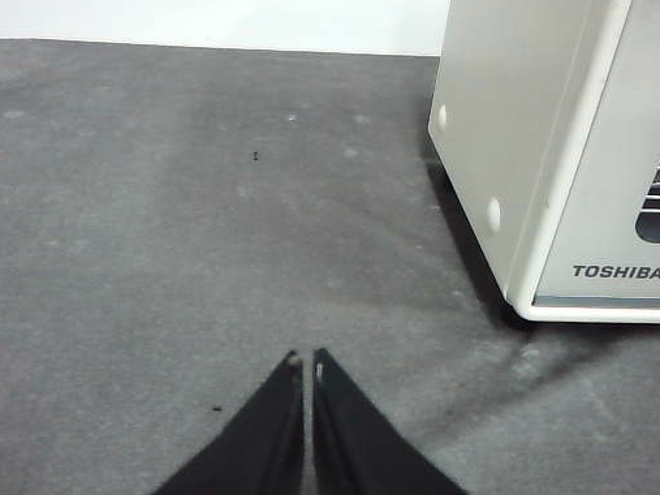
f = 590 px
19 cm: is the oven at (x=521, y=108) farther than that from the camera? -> Yes.
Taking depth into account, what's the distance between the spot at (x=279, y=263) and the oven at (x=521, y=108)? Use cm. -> roughly 15.9 cm
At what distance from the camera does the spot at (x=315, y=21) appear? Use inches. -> 26.4 in, roughly.
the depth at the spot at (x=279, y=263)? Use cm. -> Around 35.0 cm.
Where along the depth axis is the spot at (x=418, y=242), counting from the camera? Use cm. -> 37.5 cm, roughly.
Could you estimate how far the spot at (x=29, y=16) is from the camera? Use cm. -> The camera is 64.7 cm from the spot at (x=29, y=16).
